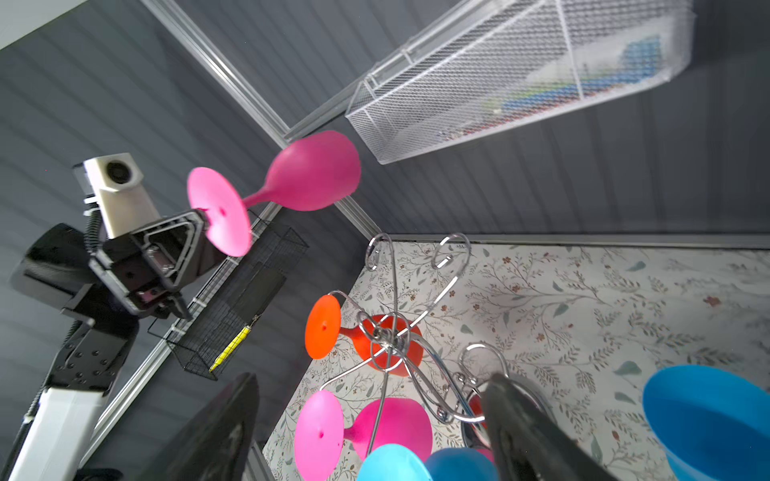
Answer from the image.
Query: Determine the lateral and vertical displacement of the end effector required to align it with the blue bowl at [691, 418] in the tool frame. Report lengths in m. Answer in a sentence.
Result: Aligning the claw with the blue bowl at [691, 418] in the gripper's own frame takes 0.326 m to the right and 0.190 m down.
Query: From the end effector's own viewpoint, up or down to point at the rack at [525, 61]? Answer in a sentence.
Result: For the jaws to point directly at the rack at [525, 61], the camera frame direction is up.
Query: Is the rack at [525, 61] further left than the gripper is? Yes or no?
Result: No.
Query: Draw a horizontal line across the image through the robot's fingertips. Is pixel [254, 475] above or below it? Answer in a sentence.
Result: Pixel [254, 475] appears below the robot's fingertips in the image.
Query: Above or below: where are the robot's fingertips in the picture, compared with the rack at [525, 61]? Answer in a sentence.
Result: In the picture, the robot's fingertips are below the rack at [525, 61].
